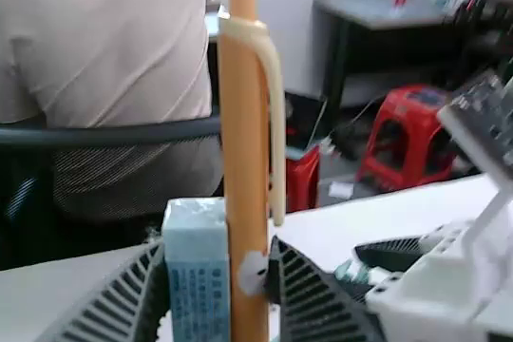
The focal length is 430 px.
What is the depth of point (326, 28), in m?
2.279
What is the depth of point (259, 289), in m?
0.114
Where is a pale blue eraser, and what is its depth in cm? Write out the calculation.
Pixel: (195, 230)
Endpoints: (170, 297), (229, 295)
Apparent span = √((229 - 170)² + (297 - 295)²) = 59 px
True span ≈ 1.6 cm
Depth = focal length · true span / apparent span = 430 · 1.6 / 59 = 11.7 cm
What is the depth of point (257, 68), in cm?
9.7
